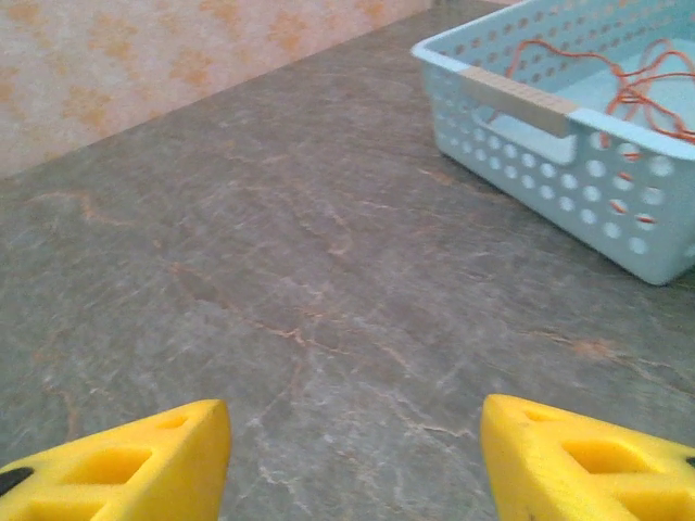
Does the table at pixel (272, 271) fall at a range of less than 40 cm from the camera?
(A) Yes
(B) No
A
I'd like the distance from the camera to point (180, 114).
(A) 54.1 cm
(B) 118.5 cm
A
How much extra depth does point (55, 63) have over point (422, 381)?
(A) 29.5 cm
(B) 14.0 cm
A
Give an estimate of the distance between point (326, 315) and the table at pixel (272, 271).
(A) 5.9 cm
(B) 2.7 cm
A
